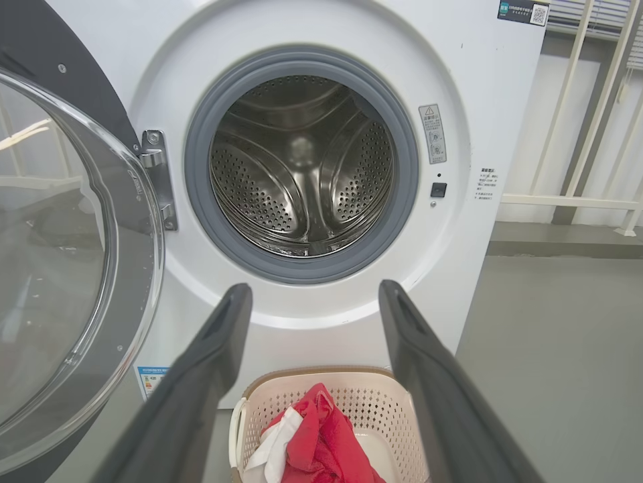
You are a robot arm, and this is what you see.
Q1. how far away is point (x=504, y=376) from the basket near (x=359, y=396)
(in inches) Reply in plain English.
A1. The 3D distance between the basket near (x=359, y=396) and point (x=504, y=376) comes to 14.8 inches.

Q2. Point (x=371, y=443) to point (x=67, y=55), how far? (in inches) Reply in plain English.
A2. In the real scene, point (x=371, y=443) and point (x=67, y=55) are separated by 26.6 inches, point to point.

Q3. How much is the distance from point (x=114, y=139) to point (x=355, y=263)? (in inches) Reply in plain English.
A3. The actual distance between point (x=114, y=139) and point (x=355, y=263) is close to 14.2 inches.

Q4. closest to cam between the basket near (x=359, y=396) and point (x=567, y=396)? Reply in plain English.
A4. The nearer to the camera, of the basket near (x=359, y=396) and point (x=567, y=396), is the basket near (x=359, y=396).

Q5. Can you tell how far point (x=355, y=263) is from the camera? (in inches) Reply in plain English.
A5. From the viewpoint of this photo, point (x=355, y=263) is 20.4 inches away.

Q6. Can you tell if point (x=610, y=273) is closer to the camera than point (x=371, y=443)? Write 1 for yes and 0 for no.
A6. 0

